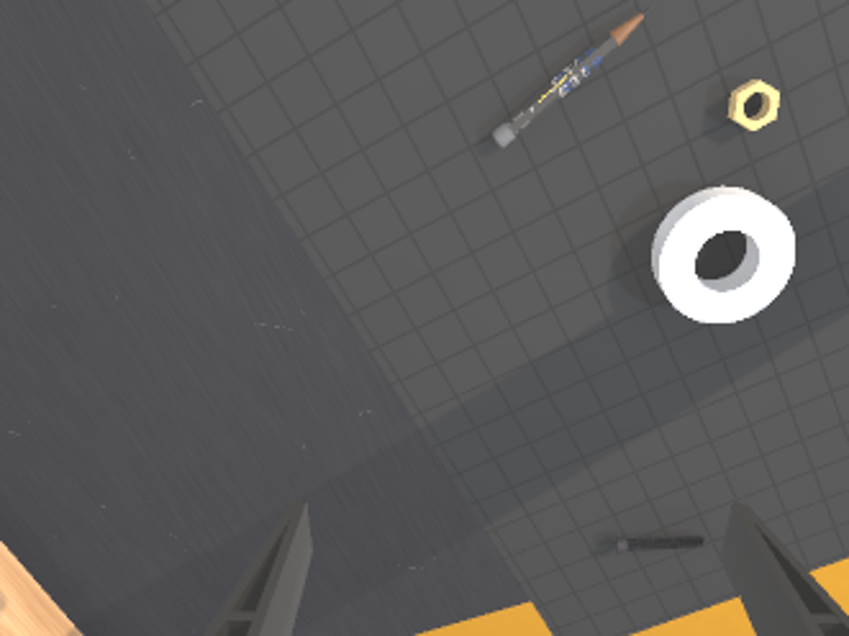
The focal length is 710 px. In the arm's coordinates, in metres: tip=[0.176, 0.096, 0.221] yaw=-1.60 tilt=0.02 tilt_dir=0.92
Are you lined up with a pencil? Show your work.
Pencil: pixel (565, 80)
Going straight down, the gripper lands at: (492, 197)
Error right in the image ≈ 0.032 m
Error up in the image ≈ 0.056 m
Image right, in the arm's axes = (cos(yaw), sin(yaw)) = (cos(-1.60), sin(-1.60)) = (-0.029, -1.000)
Image up, in the arm's axes = (-sin(yaw), cos(yaw)) = (1.000, -0.029)
Move = error right × image right + error up × image up = 0.032 × (-0.029, -1.000) + 0.056 × (1.000, -0.029) = (0.055, -0.034) m
New position = tip + move = (0.176, 0.096) + (0.055, -0.034) = (0.231, 0.062) m
Length of the move = √(0.055² + (-0.034)²) = 0.065 m
Lined up (within 0.02 m)? 0.065 ≥ 0.02, so no
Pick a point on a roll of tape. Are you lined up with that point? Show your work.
Roll of tape: pixel (742, 283)
Going straight down, the gripper lands at: (492, 197)
Error right in the image ≈ 0.128 m
Error up in the image ≈ -0.038 m
Image right, in the arm's axes = (cos(yaw), sin(yaw)) = (cos(-1.60), sin(-1.60)) = (-0.029, -1.000)
Image up, in the arm's axes = (-sin(yaw), cos(yaw)) = (1.000, -0.029)
Move = error right × image right + error up × image up = 0.128 × (-0.029, -1.000) + (-0.038) × (1.000, -0.029) = (-0.042, -0.127) m
New position = tip + move = (0.176, 0.096) + (-0.042, -0.127) = (0.134, -0.031) m
Length of the move = √((-0.042)² + (-0.127)²) = 0.134 m
Lined up (within 0.02 m)? 0.134 ≥ 0.02, so no
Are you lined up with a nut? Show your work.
Nut: pixel (763, 114)
Going straight down, the gripper lands at: (492, 197)
Error right in the image ≈ 0.127 m
Error up in the image ≈ 0.042 m
Image right, in the arm's axes = (cos(yaw), sin(yaw)) = (cos(-1.60), sin(-1.60)) = (-0.029, -1.000)
Image up, in the arm's axes = (-sin(yaw), cos(yaw)) = (1.000, -0.029)
Move = error right × image right + error up × image up = 0.127 × (-0.029, -1.000) + 0.042 × (1.000, -0.029) = (0.038, -0.128) m
New position = tip + move = (0.176, 0.096) + (0.038, -0.128) = (0.214, -0.032) m
Length of the move = √(0.038² + (-0.128)²) = 0.134 m
Lined up (within 0.02 m)? 0.134 ≥ 0.02, so no
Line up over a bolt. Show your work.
Bolt: pixel (673, 542)
Going straight down, the gripper lands at: (492, 197)
Error right in the image ≈ 0.118 m
Error up in the image ≈ -0.211 m
Image right, in the arm's axes = (cos(yaw), sin(yaw)) = (cos(-1.60), sin(-1.60)) = (-0.029, -1.000)
Image up, in the arm's axes = (-sin(yaw), cos(yaw)) = (1.000, -0.029)
Move = error right × image right + error up × image up = 0.118 × (-0.029, -1.000) + (-0.211) × (1.000, -0.029) = (-0.214, -0.112) m
New position = tip + move = (0.176, 0.096) + (-0.214, -0.112) = (-0.038, -0.016) m
Length of the move = √((-0.214)² + (-0.112)²) = 0.242 m
Lined up to begin with (within 0.02 m)? 0.242 ≥ 0.02, so no
